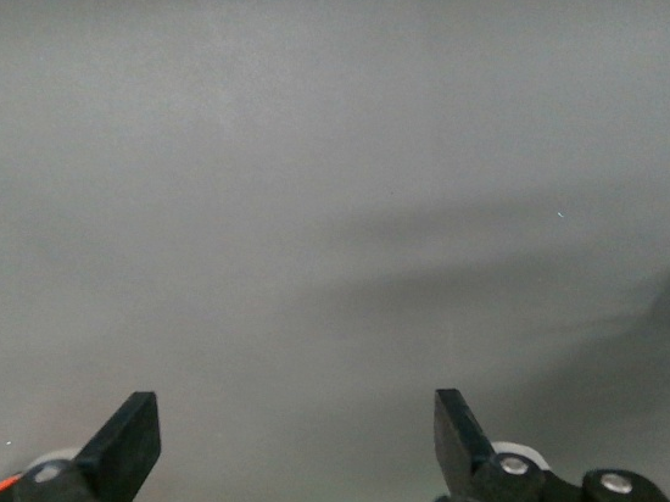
Input: I need to know: is the spot at [156, 70] over 0.2 meters from the camera?
Output: yes
Input: Could you estimate how far the spot at [461, 299] is from the camera in meters?
Output: 0.554
Input: How far from the camera would you say the spot at [557, 139] is in meters?
Output: 0.509
Input: Give me the depth of the spot at [17, 146]. Give it in meters.
Output: 0.495
